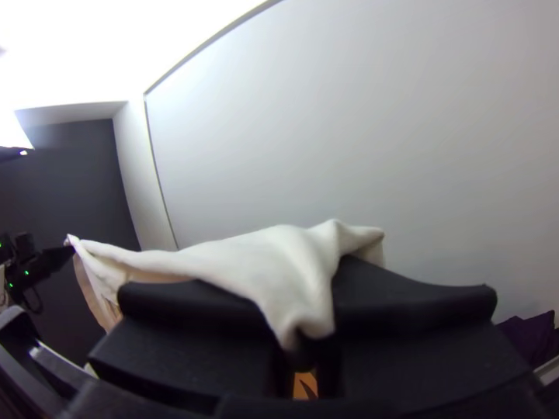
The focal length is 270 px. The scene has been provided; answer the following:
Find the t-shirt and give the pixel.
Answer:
[269, 264]

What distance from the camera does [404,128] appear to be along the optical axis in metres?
0.63

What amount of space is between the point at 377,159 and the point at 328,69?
30.3cm

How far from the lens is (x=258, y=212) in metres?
0.99

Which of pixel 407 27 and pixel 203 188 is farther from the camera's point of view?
pixel 203 188

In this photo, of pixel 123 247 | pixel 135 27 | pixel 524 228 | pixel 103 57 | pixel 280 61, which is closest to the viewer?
pixel 524 228

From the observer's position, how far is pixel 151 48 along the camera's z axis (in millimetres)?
1096

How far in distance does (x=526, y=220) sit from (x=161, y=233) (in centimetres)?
167.9

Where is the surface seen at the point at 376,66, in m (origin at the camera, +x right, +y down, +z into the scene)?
(0.259, -0.388, 0.616)

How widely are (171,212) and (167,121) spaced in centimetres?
46.6

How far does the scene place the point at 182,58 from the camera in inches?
38.82

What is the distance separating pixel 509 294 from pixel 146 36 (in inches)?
77.68

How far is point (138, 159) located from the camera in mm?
1406

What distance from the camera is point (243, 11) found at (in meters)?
0.75

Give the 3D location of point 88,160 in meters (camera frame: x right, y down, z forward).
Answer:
(-1.351, -0.290, 1.489)

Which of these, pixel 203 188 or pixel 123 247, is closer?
pixel 203 188

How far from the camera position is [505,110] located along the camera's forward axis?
0.46 metres

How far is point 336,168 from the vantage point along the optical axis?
30.47 inches
